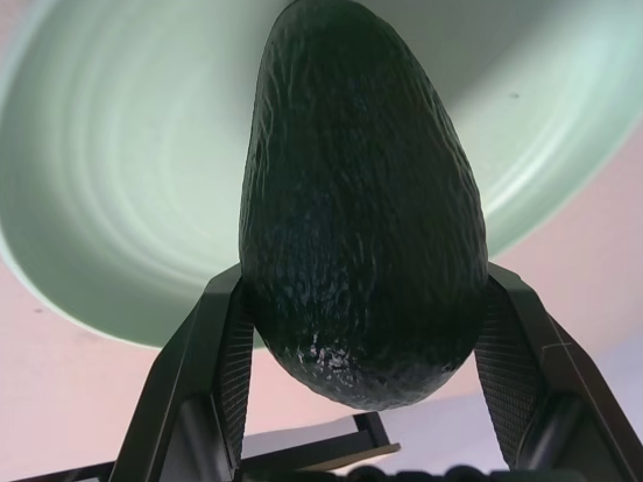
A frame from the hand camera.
Q: I'd like the distance from the camera to the dark green avocado @ (358, 200).
A: 8.9 centimetres
Q: Depth ordering question: pixel (134, 121) in front of pixel (562, 410) relative to the camera?
A: No
Q: How far back from the lens is pixel (161, 228)?
A: 16.5 centimetres
Q: From this vantage point, how far off is pixel (213, 199)?
A: 16.2 centimetres
Q: how far away is pixel (159, 211) from the camera in this shot
A: 15.8 centimetres
Q: What is the direct line distance between the dark green avocado @ (358, 200) and pixel (134, 121)?
A: 7.7 centimetres
